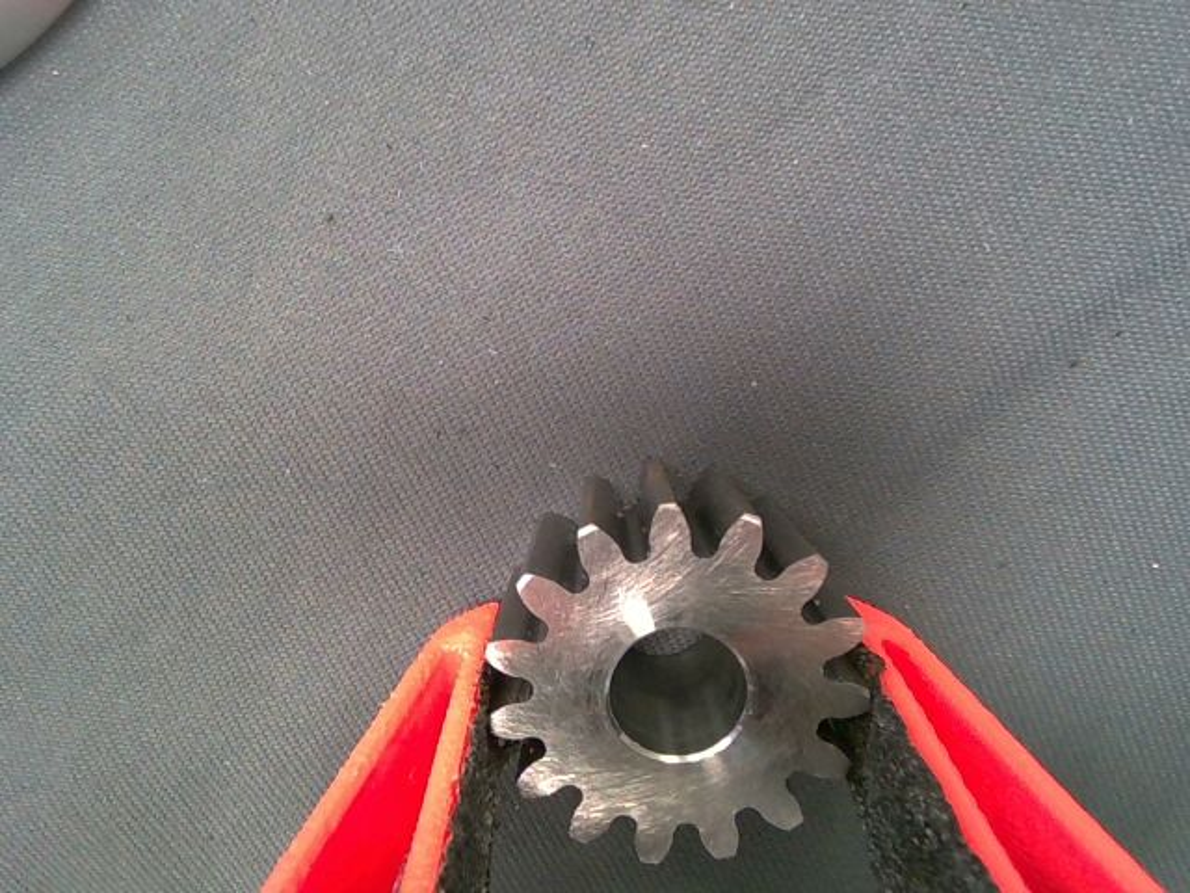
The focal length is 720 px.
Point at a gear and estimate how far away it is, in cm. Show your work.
Position in the image: (683, 693)
Edge pixels: (536, 547), (786, 778)
Span in pixels = sqrt((786 - 536)^2 + (778 - 547)^2) = 340 px
Physical span ≈ 3.7 cm
Distance from the camera = focal length * physical span / span in pixels = 720 * 3.7 / 340 = 7.8 cm
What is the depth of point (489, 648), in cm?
7.5
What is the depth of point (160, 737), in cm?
10.1
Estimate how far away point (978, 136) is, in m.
0.088
